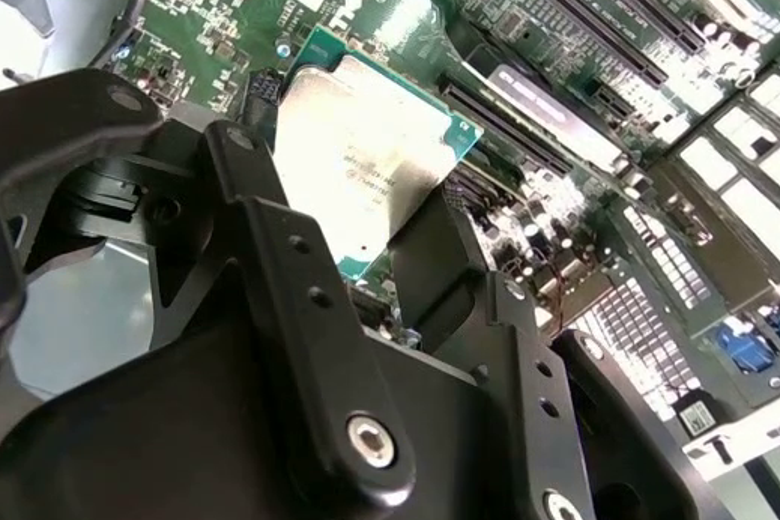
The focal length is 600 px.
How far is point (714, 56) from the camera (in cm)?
29.3
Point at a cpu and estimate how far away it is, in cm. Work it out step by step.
Pixel: (358, 142)
Edge pixels: (278, 111), (418, 205)
Apparent span = sqrt((418 - 278)**2 + (205 - 111)**2) = 169 px
Physical span ~ 4.7 cm
Depth = focal length * physical span / apparent span = 600 * 4.7 / 169 = 16.7 cm
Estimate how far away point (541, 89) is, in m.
0.239
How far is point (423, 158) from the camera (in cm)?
15.9
